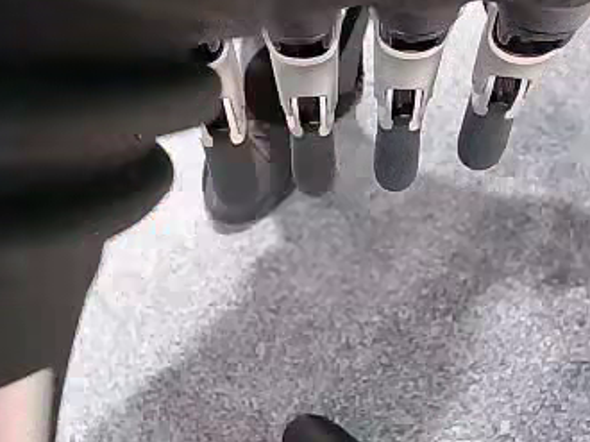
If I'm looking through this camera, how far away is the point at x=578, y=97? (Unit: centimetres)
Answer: about 77.6 cm
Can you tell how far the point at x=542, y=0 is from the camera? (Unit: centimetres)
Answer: about 10.7 cm
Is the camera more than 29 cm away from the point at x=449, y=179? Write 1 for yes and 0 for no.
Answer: 1
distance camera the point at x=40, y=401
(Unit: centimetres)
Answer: about 7.3 cm
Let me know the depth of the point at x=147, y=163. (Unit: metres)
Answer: about 0.072 m
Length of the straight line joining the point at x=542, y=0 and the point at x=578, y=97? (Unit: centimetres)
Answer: about 76.3 cm
